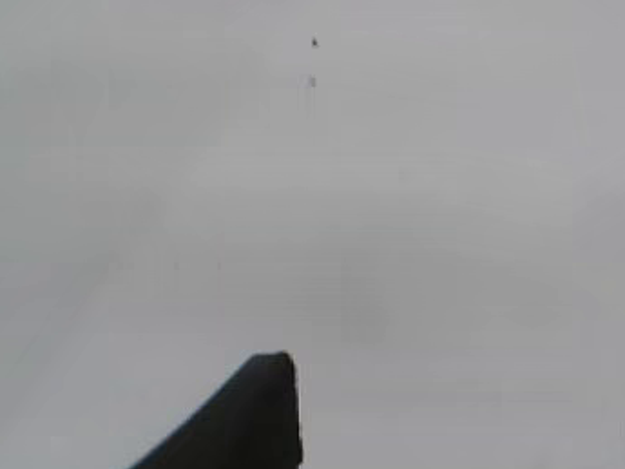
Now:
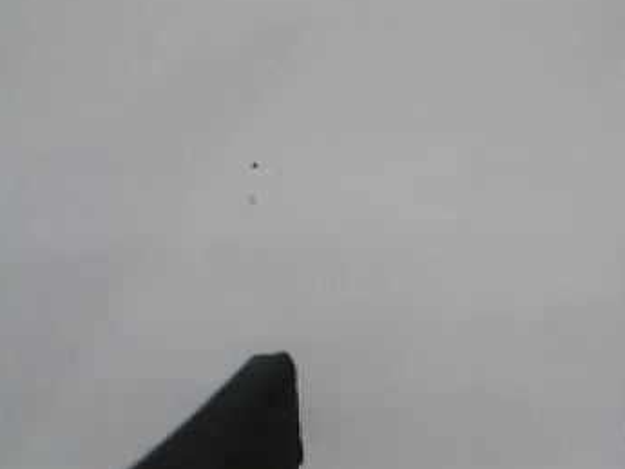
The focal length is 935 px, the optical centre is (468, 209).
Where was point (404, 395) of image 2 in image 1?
[459, 303]
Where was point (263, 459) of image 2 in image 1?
on the gripper
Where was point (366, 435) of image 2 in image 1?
[417, 342]
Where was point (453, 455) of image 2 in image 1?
[507, 371]
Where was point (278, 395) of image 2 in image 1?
on the gripper
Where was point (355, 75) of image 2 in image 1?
out of view
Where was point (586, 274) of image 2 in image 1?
out of view
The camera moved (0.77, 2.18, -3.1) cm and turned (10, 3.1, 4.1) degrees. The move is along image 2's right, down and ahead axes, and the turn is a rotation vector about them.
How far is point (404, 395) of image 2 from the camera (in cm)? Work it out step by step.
In image 1: (459, 303)
Lens distortion: small
Without the rotation = (459, 303) rotated by (-10, -3.1, -4.1) degrees = (420, 475)
Disparity in y = 475 − 395 = 80 px
Pixels from centre = 475 − 209 = 266 px
Depth = (focal length × move down − pixels from centre × move ahead) ÷ disparity = (935 × 2.18 − 266 × (-3.1)) ÷ 80 = (2038.3 − (-824.6)) ÷ 80 = 2862.9 ÷ 80 = 35.8 cm
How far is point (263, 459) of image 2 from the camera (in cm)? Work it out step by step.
In image 1: it moves with the camera, so can't triangulate
Depth by eye ≈ 10.4 cm
